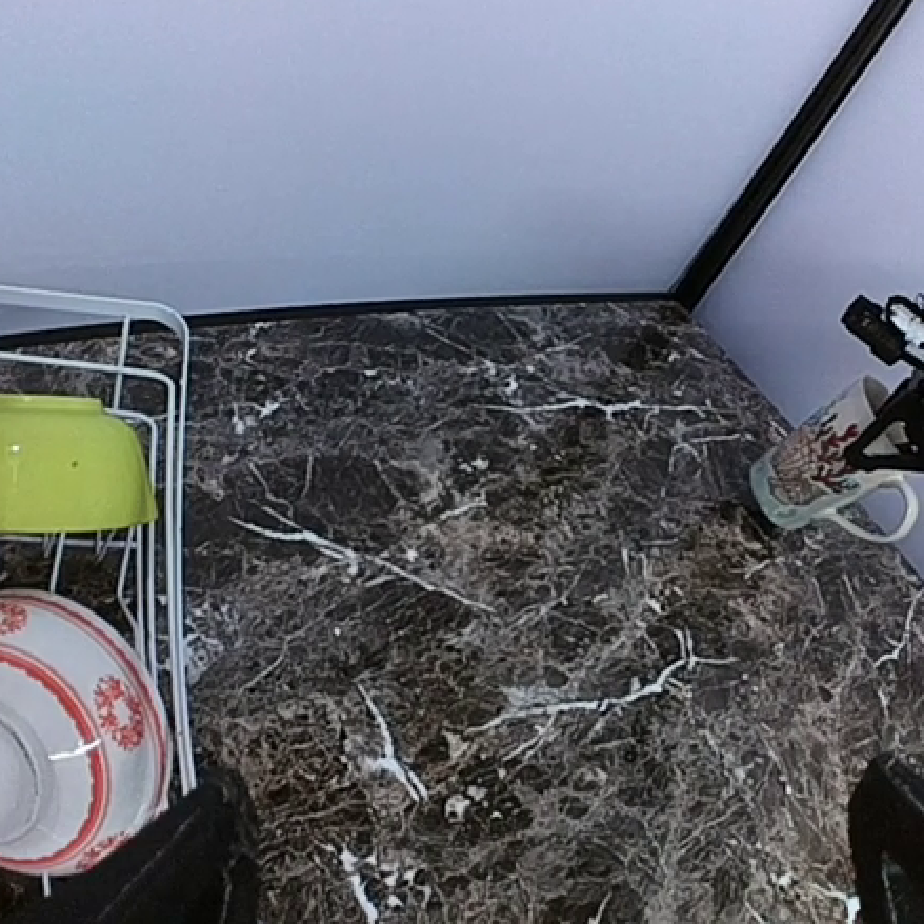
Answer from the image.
Prompt: Estimate how far the red-and-white bowl at column 36, row 712 sits to the left or right of the gripper tips.
Response: Left 0.165 m.

Prompt: how much further does the gripper need to advance to be level with the red-and-white bowl at column 36, row 712
Response: 0.065 m.

